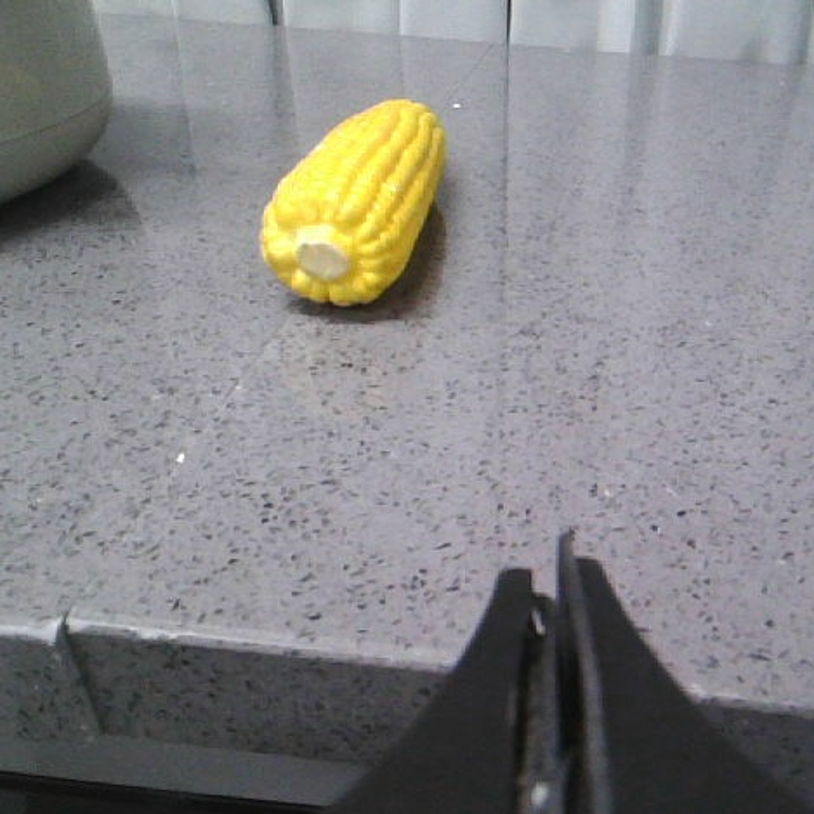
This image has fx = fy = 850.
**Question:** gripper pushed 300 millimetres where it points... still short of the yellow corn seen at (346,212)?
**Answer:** no

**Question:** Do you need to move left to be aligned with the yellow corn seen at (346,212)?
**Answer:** yes

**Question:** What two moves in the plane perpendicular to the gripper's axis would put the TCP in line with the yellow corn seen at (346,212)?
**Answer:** 67 millimetres to the left, 29 millimetres up

